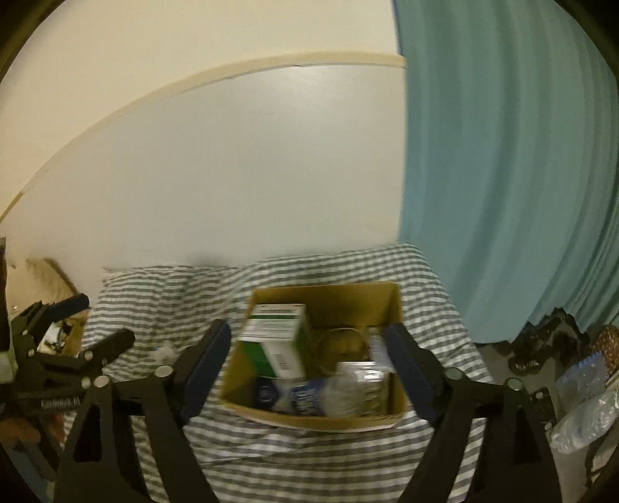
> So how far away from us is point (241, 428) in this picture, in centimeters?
Looks like 26.0 cm.
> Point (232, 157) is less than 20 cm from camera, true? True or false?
False
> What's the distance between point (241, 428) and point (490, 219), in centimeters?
About 78.5 cm apart.
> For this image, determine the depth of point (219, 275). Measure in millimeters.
Close to 499 mm.
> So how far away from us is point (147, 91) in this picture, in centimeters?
I'd say 29.8 cm.
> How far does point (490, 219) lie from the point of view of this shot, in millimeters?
Roughly 558 mm.
